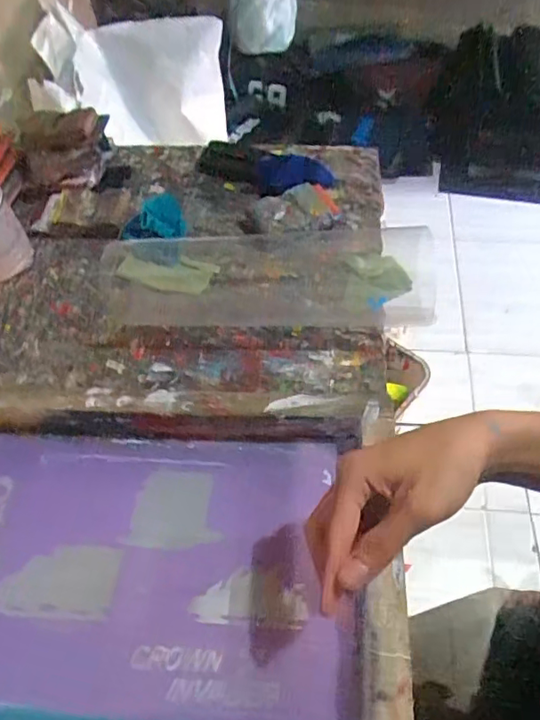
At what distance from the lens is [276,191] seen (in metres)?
0.641

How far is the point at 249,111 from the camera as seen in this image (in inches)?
69.61

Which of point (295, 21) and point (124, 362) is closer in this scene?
point (124, 362)

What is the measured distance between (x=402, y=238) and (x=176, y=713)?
116.9 centimetres

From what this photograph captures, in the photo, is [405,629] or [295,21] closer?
[405,629]

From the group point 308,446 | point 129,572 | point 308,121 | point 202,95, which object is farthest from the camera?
point 308,121

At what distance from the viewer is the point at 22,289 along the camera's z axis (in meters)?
0.609

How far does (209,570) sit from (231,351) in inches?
8.38

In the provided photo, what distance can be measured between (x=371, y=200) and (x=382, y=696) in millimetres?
530

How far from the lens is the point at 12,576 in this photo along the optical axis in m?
0.435

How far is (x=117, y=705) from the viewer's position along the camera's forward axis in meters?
0.379

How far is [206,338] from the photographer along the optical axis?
1.846ft

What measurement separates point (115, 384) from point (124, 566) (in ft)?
0.582

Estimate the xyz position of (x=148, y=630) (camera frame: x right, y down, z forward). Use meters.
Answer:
(-0.091, 0.201, 0.406)

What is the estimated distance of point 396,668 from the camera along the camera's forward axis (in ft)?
1.155

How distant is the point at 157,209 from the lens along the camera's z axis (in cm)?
65.7

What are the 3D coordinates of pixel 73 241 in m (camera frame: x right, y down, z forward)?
(-0.222, -0.133, 0.633)

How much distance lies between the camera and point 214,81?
38.62 inches

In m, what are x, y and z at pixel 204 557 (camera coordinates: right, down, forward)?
(-0.053, 0.159, 0.440)

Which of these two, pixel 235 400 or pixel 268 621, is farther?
pixel 235 400

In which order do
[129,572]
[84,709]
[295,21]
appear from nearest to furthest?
[84,709] < [129,572] < [295,21]

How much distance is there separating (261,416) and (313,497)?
0.267 feet

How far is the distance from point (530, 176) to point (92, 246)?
55.76 inches
